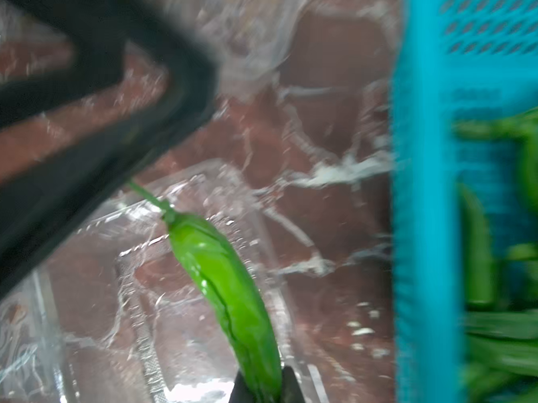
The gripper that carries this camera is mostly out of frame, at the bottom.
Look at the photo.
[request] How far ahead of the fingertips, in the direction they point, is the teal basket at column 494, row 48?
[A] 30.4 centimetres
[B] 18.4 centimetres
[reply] B
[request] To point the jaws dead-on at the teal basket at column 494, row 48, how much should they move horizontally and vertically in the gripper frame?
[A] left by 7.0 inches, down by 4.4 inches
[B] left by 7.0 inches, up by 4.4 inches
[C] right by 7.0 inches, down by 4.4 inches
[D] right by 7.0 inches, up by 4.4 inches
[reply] D
